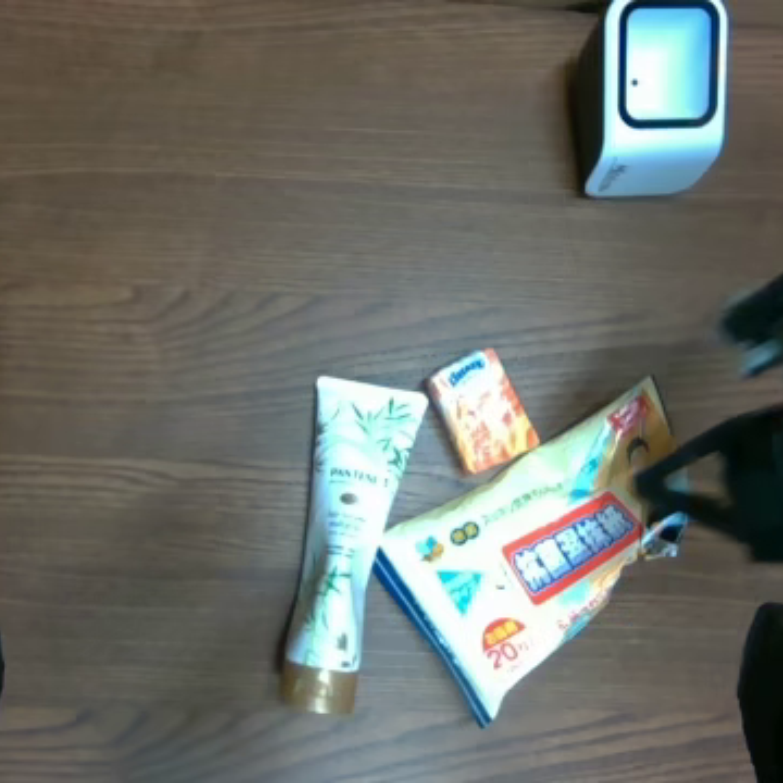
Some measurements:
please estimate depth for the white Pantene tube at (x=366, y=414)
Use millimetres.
Roughly 481 mm
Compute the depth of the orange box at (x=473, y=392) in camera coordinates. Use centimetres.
Roughly 48.4 cm
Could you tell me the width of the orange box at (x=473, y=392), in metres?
Roughly 0.052 m
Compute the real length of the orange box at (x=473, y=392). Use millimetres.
Roughly 77 mm
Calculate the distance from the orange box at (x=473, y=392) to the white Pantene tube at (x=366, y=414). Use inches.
Roughly 2.9 in
